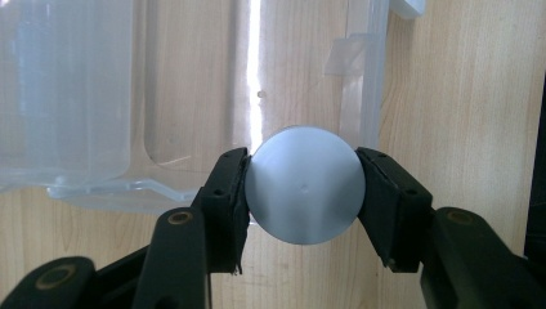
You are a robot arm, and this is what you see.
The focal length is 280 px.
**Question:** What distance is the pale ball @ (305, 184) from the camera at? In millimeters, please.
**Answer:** Approximately 90 millimeters

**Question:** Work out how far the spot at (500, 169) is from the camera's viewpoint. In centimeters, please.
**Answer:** Approximately 22.7 centimeters

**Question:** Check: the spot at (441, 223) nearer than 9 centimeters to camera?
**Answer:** Yes

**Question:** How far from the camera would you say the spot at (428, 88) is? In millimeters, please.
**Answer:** Approximately 227 millimeters

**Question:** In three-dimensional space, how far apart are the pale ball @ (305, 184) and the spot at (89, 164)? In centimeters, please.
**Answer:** Approximately 25.4 centimeters

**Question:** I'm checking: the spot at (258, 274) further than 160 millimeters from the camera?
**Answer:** Yes

